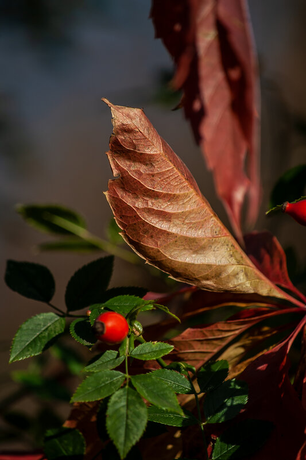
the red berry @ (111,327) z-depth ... 226 mm.
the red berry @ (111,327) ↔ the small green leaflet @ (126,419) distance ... 33 mm.
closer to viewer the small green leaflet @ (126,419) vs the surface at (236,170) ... The small green leaflet @ (126,419).
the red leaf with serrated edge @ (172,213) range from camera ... 252 mm.
